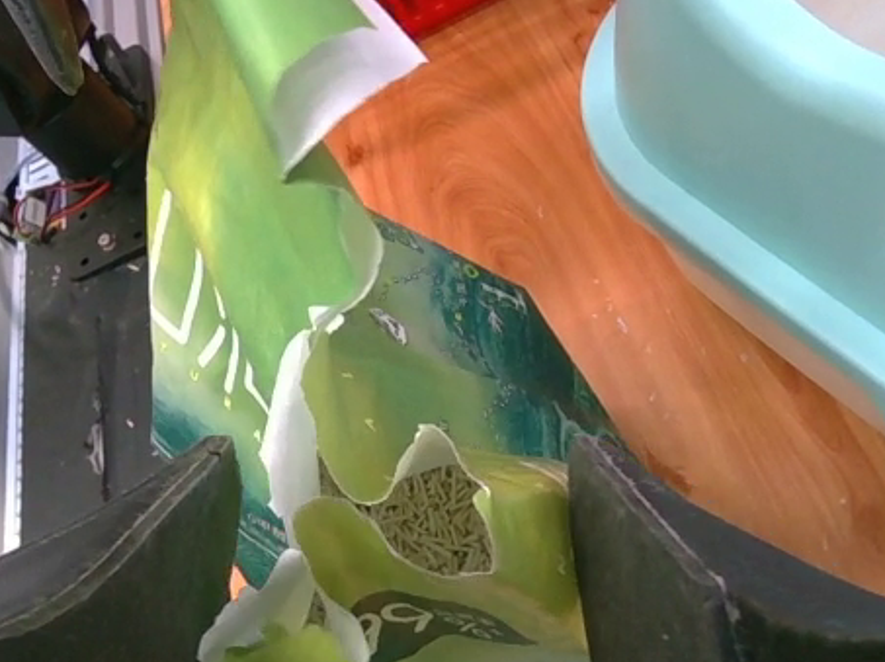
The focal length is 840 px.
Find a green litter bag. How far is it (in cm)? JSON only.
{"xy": [442, 539], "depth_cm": 12.9}
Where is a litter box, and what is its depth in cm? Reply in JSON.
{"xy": [862, 133], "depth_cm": 20.2}
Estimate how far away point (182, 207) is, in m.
0.22
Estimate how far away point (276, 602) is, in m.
0.13
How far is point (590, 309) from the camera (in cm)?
38.7
